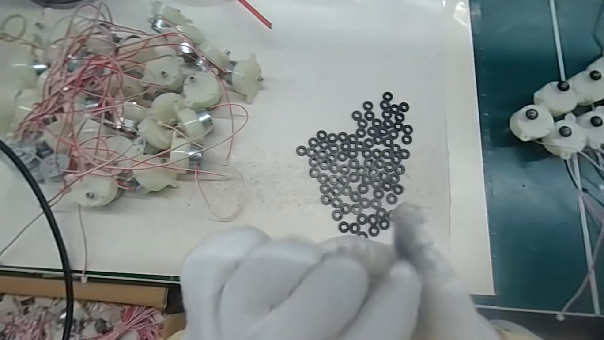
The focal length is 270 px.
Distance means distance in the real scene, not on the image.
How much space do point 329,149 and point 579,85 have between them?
0.824 feet

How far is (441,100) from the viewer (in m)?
0.282

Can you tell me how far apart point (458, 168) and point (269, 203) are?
0.624ft

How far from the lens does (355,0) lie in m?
0.302

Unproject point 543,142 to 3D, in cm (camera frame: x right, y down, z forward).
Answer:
(23.4, -2.7, 25.9)

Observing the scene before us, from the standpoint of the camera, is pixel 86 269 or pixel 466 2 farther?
pixel 466 2

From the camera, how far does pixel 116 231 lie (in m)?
0.245

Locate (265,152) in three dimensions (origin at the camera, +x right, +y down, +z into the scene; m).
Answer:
(-0.037, -0.017, 0.267)

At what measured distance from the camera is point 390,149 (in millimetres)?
269

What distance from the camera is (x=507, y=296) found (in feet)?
0.801

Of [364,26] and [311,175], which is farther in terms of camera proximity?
[364,26]

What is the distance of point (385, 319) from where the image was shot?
0.362 ft

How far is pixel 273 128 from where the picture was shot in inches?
10.77

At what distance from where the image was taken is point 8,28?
28.4 cm

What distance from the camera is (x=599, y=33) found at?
0.987 feet

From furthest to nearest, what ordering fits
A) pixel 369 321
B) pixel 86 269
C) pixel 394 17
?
pixel 394 17, pixel 86 269, pixel 369 321

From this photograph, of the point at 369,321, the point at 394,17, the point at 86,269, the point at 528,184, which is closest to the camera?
the point at 369,321

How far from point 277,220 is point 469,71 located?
25.9 cm

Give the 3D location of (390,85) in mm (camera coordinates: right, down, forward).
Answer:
(93, -90, 283)

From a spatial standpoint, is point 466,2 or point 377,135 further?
point 466,2

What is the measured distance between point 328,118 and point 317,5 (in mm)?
134

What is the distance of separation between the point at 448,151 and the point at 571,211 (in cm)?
13.1

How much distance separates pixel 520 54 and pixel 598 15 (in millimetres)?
113
